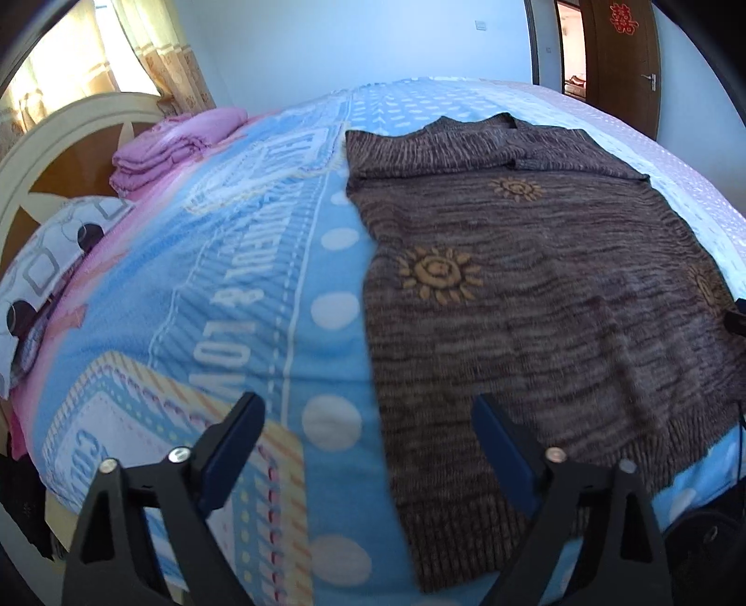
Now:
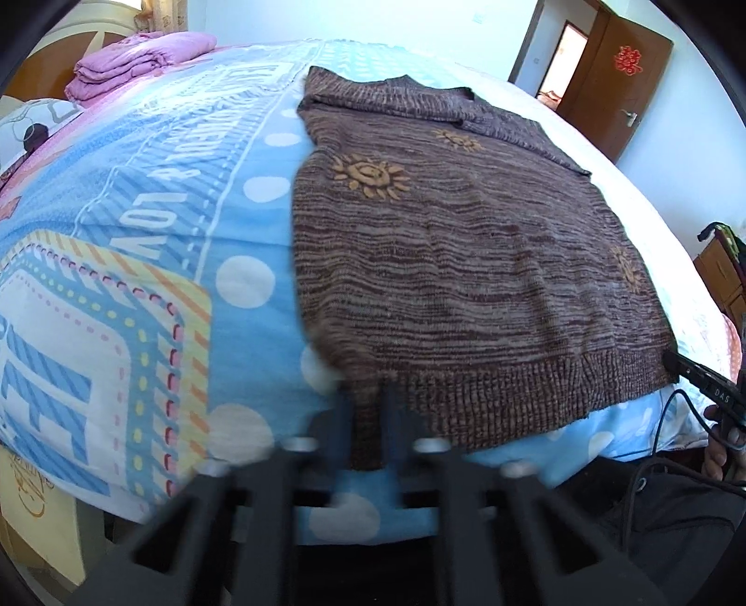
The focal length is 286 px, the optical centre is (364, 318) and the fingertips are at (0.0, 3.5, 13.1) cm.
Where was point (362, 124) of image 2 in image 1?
[417, 197]
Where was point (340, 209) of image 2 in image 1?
[415, 329]
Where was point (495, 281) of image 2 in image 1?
[582, 373]
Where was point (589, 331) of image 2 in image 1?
[676, 393]
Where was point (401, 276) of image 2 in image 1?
[487, 396]
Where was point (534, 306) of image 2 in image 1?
[622, 388]
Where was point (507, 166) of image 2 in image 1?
[573, 207]
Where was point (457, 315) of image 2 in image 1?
[547, 428]
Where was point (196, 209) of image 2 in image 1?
[268, 342]
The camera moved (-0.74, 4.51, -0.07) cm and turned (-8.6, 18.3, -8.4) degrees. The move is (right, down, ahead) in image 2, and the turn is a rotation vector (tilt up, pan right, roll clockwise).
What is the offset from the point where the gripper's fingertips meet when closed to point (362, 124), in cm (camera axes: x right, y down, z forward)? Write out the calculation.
In image 1: (417, 197)
Lens distortion: too large to triangulate
Depth by eye ≈ 23.2 cm
Right of the camera ≈ -0.2 cm
Down from the camera ≈ -18.8 cm
From the fingertips = (right, down, depth) − fingertips = (-0.2, -18.8, 23.2) − (0.0, 3.5, 13.1) = (-0.2, -22.3, 10.1) cm
Between the fingers? no
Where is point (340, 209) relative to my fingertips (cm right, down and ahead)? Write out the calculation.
In image 1: (415, 329)
Lens distortion: too large to triangulate
Depth by eye ≈ 15.6 cm
Right of the camera ≈ -1.4 cm
Down from the camera ≈ -6.3 cm
From the fingertips = (right, down, depth) − fingertips = (-1.4, -6.3, 15.6) − (0.0, 3.5, 13.1) = (-1.4, -9.8, 2.5) cm
Between the fingers? no
